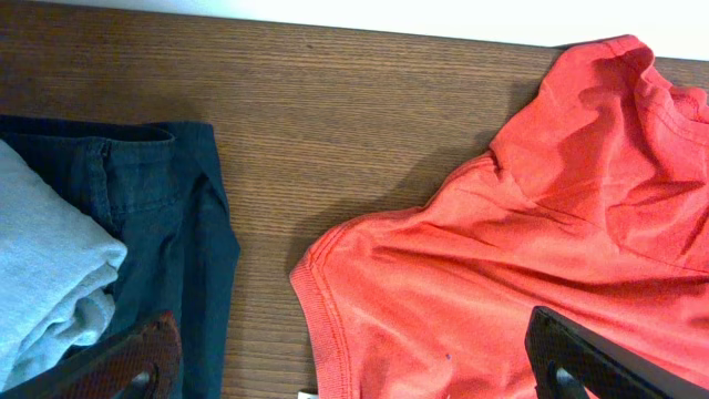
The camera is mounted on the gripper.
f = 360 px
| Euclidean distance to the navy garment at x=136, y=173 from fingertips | 6.1 in |
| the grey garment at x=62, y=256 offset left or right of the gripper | left 5.0 in |
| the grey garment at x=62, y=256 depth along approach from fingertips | 2.3 in |
